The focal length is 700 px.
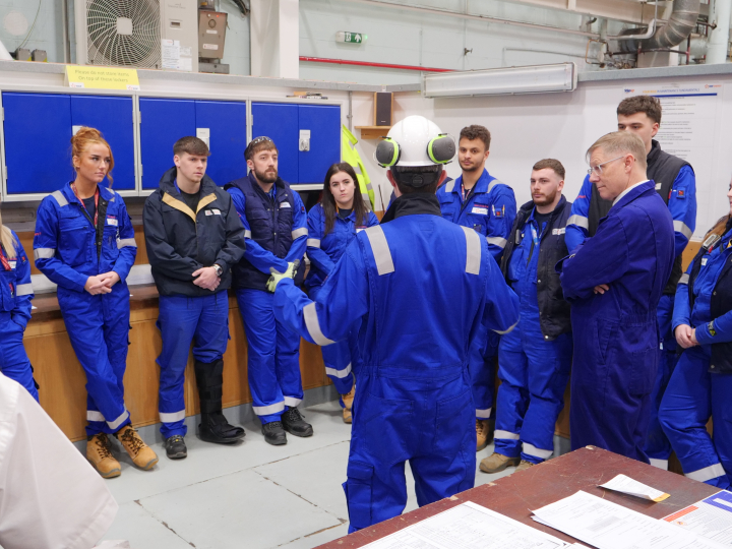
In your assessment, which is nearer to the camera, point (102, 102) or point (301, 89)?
point (102, 102)

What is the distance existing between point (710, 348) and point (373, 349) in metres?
1.82

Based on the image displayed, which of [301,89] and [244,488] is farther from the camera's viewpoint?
[301,89]

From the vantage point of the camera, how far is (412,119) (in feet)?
7.30

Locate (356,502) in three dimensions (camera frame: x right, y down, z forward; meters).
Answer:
(-0.03, 0.73, 2.22)

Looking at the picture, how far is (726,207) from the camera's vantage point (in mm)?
3923

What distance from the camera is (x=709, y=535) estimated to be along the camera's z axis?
151cm

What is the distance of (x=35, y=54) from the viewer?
5.08m

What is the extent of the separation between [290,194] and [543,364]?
1834mm

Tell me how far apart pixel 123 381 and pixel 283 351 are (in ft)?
3.11

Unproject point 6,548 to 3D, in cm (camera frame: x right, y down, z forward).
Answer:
(-56, 43, 110)

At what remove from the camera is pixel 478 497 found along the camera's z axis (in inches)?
67.4

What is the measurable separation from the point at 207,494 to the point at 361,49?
6.57 metres

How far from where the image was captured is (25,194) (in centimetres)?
381

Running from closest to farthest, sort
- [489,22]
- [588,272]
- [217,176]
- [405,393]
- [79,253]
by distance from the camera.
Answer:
[405,393] < [588,272] < [79,253] < [217,176] < [489,22]

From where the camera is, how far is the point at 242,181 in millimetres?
4248

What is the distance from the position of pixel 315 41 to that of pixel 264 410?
17.9 feet

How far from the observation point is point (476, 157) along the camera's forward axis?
4.11 m

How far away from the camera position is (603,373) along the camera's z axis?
112 inches

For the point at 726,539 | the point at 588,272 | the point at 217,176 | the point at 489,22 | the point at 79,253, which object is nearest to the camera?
the point at 726,539

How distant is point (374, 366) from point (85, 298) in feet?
6.68

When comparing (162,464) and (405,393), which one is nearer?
(405,393)

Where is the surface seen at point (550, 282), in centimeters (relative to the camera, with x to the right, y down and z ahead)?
(95, 4, 357)
